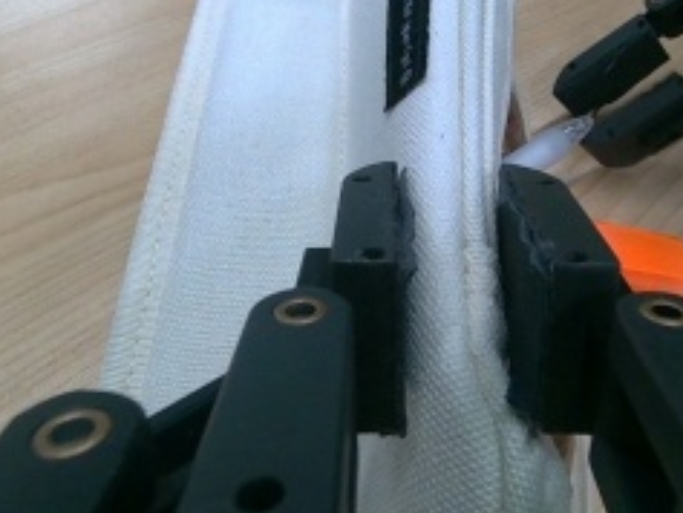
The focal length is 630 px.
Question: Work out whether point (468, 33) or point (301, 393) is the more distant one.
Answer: Point (468, 33)

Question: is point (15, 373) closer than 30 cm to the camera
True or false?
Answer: True

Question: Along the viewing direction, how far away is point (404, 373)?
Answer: 9.6 cm

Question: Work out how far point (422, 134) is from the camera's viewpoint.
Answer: 12.1 cm

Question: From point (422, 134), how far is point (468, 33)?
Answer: 2.9 cm

